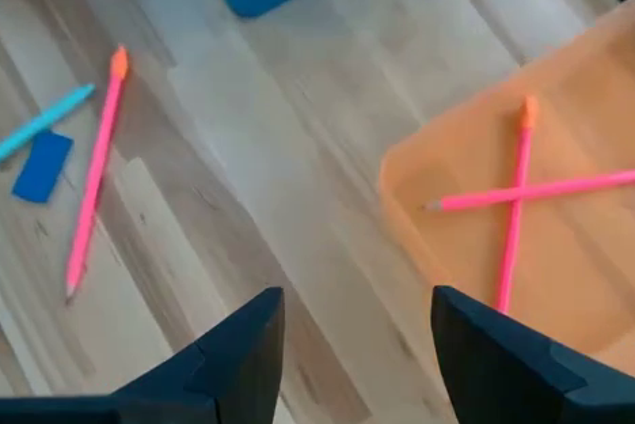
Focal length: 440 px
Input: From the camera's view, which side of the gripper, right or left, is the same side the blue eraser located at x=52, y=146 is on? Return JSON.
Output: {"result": "left"}
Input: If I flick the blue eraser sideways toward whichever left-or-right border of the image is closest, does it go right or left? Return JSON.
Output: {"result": "left"}
